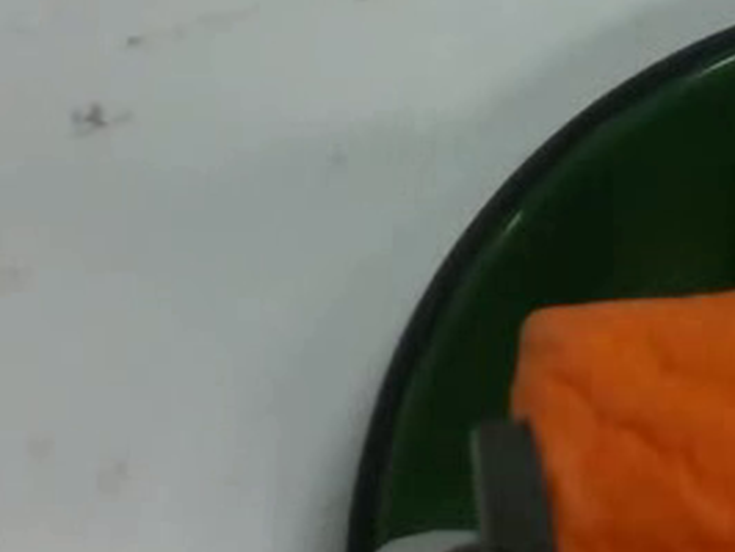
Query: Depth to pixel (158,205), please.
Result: ~34.9 centimetres
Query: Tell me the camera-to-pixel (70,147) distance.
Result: ~35.4 centimetres
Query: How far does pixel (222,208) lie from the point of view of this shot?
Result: ~34.7 centimetres
